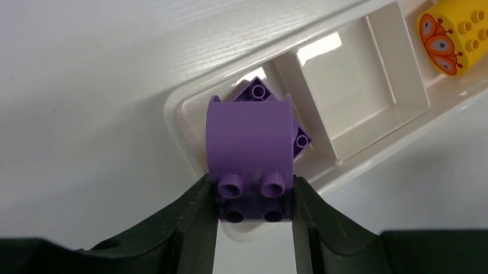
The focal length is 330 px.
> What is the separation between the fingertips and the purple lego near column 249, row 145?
Approximately 2.8 cm
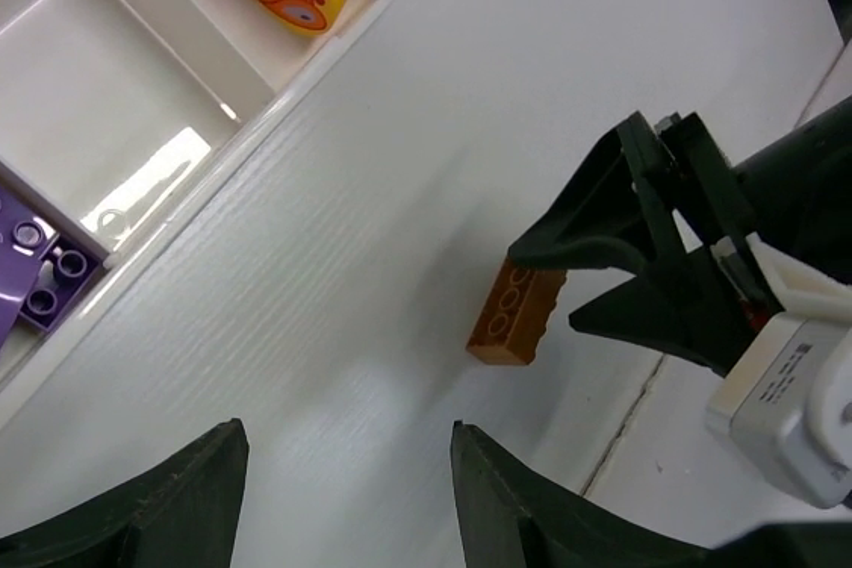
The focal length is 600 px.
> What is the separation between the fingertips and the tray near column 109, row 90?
Approximately 17.4 cm
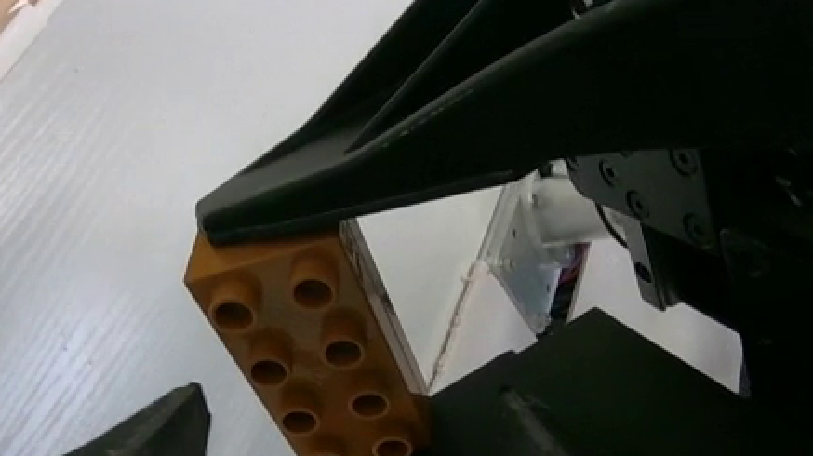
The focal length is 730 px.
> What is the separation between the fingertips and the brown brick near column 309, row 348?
Approximately 1.4 cm
